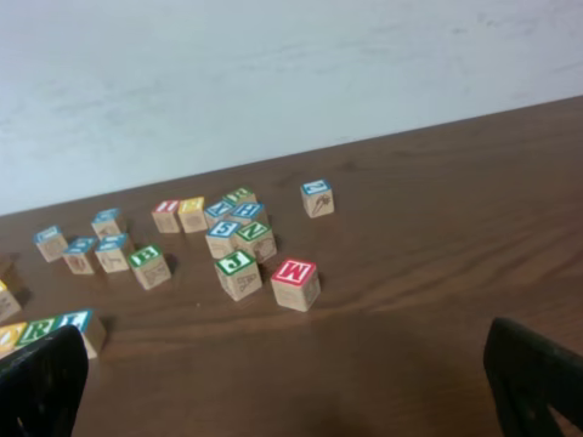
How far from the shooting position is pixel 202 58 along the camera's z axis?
543 mm

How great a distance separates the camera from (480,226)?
0.39 m

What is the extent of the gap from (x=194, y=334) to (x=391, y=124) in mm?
448

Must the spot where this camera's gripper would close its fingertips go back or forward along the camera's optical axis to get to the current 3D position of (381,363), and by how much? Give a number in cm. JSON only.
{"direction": "forward", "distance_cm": 18.7}

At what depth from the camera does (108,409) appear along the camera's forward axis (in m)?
0.29

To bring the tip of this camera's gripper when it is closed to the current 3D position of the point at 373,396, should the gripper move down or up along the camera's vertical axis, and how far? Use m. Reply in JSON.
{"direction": "down", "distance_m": 0.083}

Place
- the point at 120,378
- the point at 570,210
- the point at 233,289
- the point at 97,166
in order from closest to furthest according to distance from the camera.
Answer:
the point at 120,378
the point at 233,289
the point at 570,210
the point at 97,166

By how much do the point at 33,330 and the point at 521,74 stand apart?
711mm

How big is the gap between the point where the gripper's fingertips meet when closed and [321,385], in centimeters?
20.0

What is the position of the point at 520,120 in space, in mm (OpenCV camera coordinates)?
(338, -145, 590)

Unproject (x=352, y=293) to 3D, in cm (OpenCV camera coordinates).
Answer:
(5.3, 6.5, 34.5)

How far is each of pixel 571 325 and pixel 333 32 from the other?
44.8 centimetres

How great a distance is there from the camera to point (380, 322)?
31.3 cm

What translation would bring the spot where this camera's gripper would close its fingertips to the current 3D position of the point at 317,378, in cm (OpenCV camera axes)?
(2.2, 7.9, 18.6)

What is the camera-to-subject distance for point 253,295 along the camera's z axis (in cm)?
36.4

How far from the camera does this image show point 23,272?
469 mm

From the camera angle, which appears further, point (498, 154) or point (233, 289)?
point (498, 154)

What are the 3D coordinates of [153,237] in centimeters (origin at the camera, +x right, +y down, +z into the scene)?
(-17.2, 2.3, 48.6)

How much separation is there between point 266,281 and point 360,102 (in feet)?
1.14

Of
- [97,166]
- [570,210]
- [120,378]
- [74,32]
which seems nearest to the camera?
[120,378]

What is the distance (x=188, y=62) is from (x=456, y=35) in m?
0.38

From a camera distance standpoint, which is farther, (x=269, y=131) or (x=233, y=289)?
(x=269, y=131)

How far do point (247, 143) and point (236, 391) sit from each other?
40.9cm

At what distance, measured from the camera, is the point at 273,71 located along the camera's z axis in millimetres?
562

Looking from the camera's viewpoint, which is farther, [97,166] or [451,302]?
[97,166]

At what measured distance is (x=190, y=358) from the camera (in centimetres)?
31.4

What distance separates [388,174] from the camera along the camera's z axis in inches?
20.27
